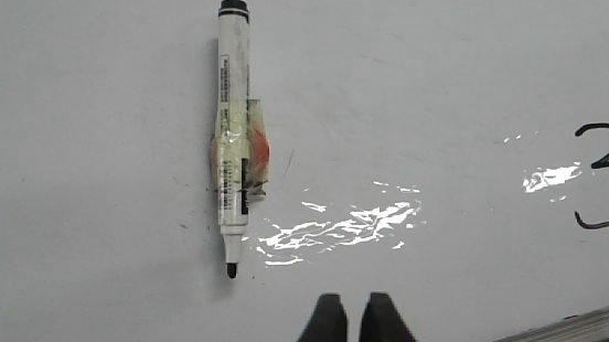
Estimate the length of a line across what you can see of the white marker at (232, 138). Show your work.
Actual size: about 2.7 cm
Edge pixels: (211, 139), (266, 137)
Size in pixels = sqrt((266 - 211)^2 + (139 - 137)^2) = 55 px
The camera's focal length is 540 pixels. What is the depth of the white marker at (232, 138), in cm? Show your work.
Depth = focal length * actual size / size in pixels = 540 * 2.7 / 55 = 26.5 cm
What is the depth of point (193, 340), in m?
0.28
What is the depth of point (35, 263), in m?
0.26
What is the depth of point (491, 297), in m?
0.32
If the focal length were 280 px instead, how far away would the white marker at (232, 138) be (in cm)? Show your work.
Depth = focal length * actual size / size in pixels = 280 * 2.7 / 55 = 13.7 cm
